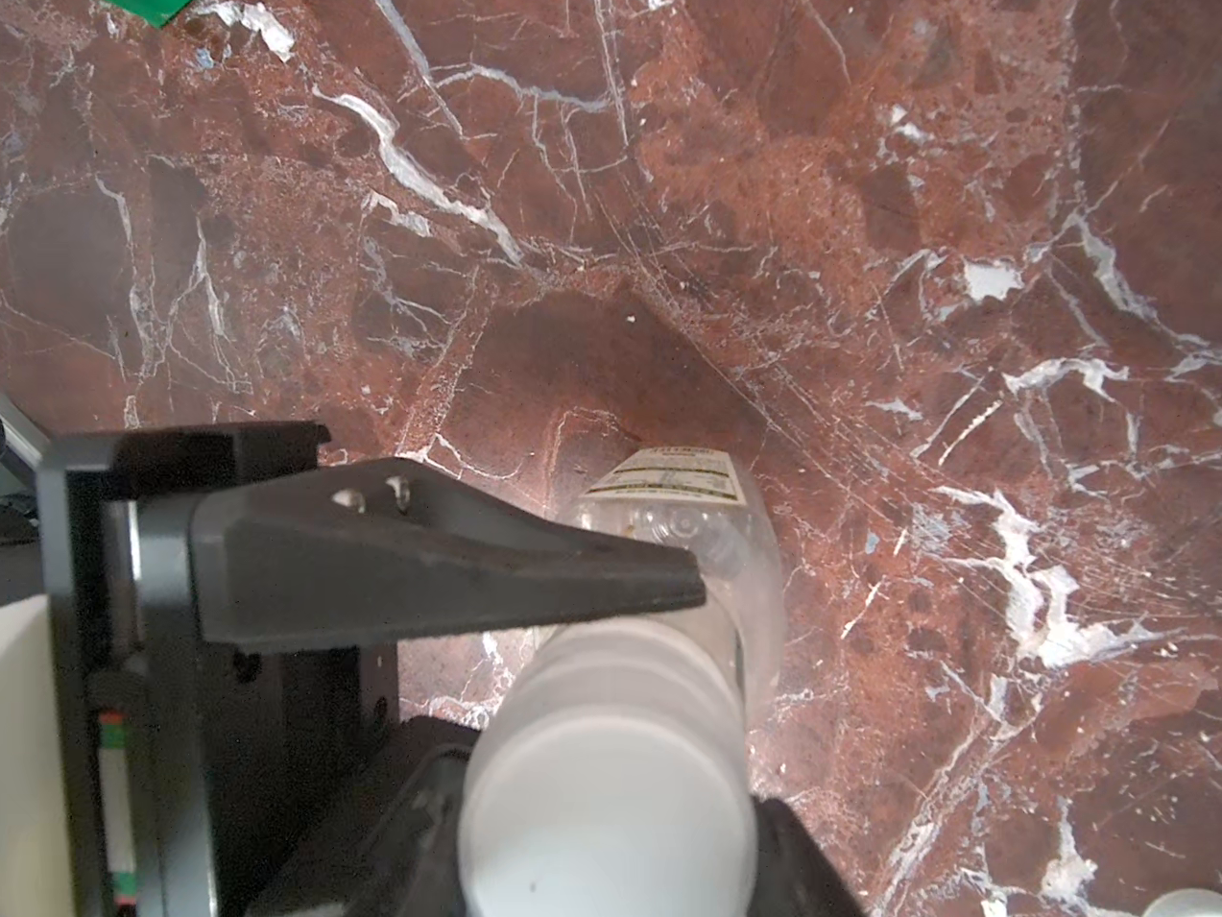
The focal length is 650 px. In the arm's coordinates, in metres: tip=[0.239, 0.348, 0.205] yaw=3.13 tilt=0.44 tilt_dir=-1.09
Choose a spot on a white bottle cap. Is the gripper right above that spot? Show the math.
White bottle cap: pixel (598, 831)
Spot straight below the gripper: (604, 823)
Error right in the image ≈ 0.002 m
Error up in the image ≈ 0.007 m
Image right, in the arm's axes = (cos(yaw), sin(yaw)) = (cos(3.13), sin(3.13)) = (-1.000, 0.012)
Image up, in the arm's axes = (-sin(yaw), cos(yaw)) = (-0.012, -1.000)
Move = error right × image right + error up × image up = 0.002 × (-1.000, 0.012) + 0.007 × (-0.012, -1.000) = (-0.002, -0.007) m
Goal = tip + move = (0.239, 0.348) + (-0.002, -0.007) = (0.237, 0.341) m
Length of the move = √((-0.002)² + (-0.007)²) = 0.007 m
Lined up (within 0.02 m)? 0.007 < 0.02, so yes
